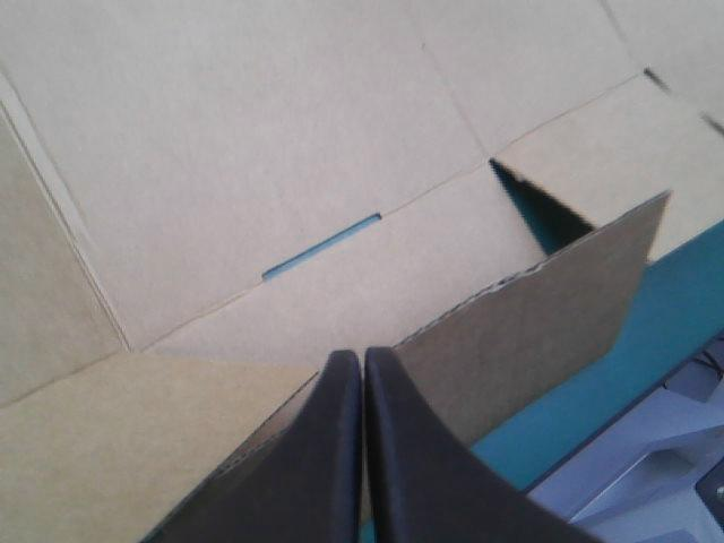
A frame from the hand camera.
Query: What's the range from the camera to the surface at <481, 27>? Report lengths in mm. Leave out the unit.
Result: 280
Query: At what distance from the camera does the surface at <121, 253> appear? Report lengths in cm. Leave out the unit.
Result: 23.2
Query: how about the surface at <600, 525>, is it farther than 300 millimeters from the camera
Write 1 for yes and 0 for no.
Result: 1
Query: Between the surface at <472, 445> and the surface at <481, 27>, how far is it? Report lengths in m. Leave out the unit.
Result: 0.197
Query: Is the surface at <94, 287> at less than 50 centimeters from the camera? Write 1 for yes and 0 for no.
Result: 1
